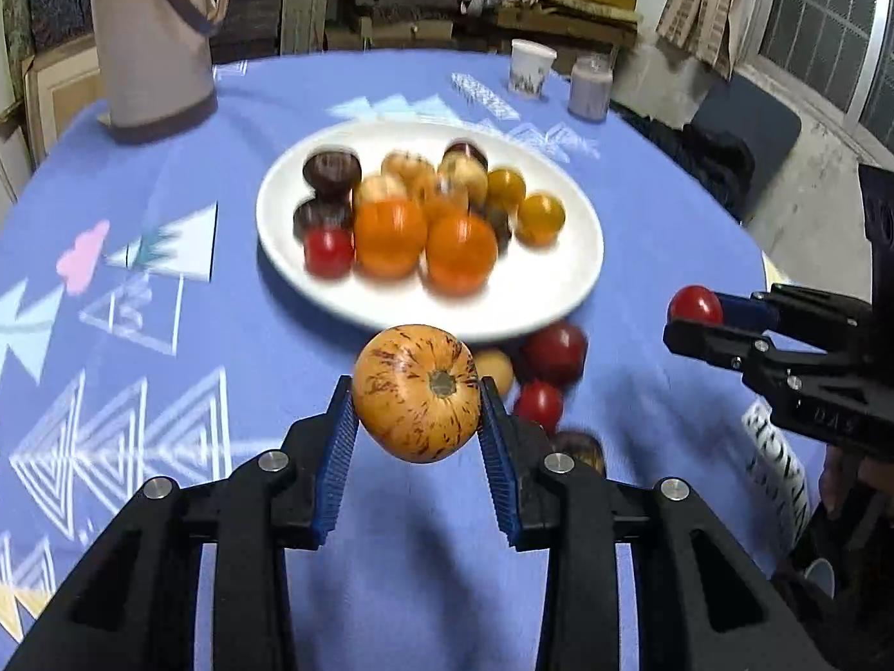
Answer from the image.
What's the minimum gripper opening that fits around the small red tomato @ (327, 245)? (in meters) 0.031 meters
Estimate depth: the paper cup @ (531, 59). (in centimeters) 51.5 centimeters
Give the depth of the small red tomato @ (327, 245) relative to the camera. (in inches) 9.4 inches
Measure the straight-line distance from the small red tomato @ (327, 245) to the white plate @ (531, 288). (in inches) 5.6 inches
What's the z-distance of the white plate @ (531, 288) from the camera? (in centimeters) 27.1 centimeters
